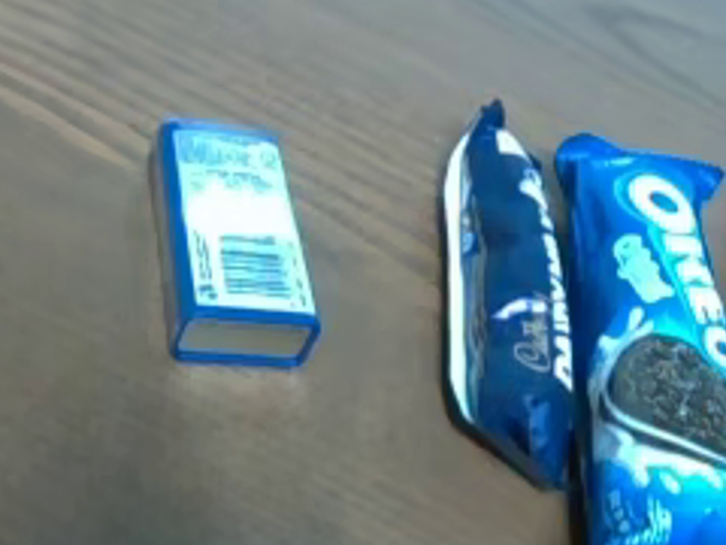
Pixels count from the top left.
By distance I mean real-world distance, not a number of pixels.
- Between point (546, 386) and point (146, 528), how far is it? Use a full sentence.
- Point (146, 528) and point (546, 386) sit about 11.7 cm from each other.
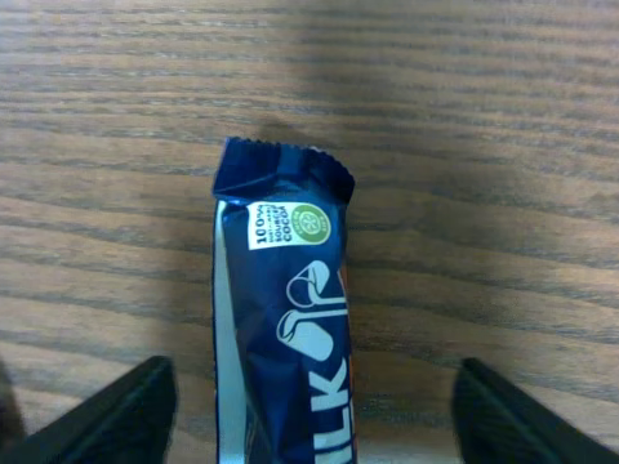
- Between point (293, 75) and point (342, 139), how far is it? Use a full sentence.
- Point (342, 139) and point (293, 75) sit about 2.4 cm from each other.
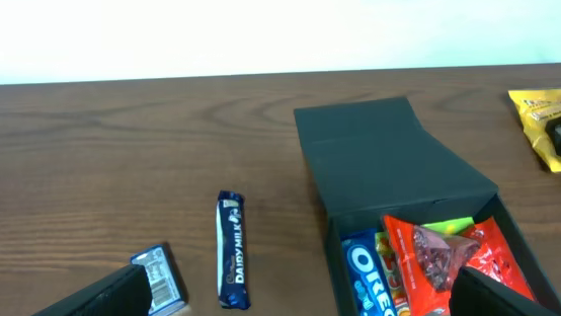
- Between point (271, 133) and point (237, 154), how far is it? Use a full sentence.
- Point (237, 154) and point (271, 133) sit about 6.6 cm from each other.
